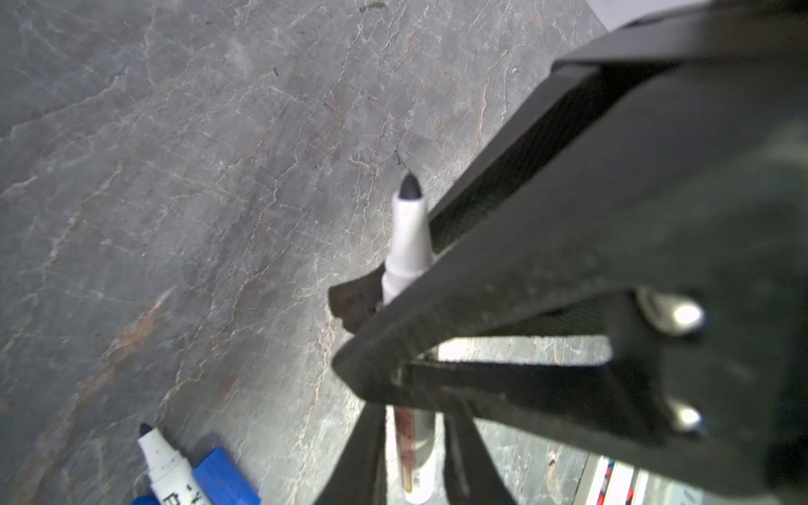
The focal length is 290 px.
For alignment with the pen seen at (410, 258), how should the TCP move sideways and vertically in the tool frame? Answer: Right: 0.0 inches, up: 2.2 inches
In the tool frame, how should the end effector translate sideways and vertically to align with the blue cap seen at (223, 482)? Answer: Left: 3.5 inches, down: 2.6 inches
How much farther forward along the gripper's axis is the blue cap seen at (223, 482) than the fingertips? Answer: 0.5 inches
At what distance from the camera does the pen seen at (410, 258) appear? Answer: 2.6 inches
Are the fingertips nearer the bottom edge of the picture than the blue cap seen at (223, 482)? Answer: No
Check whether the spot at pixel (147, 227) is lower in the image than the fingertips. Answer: No
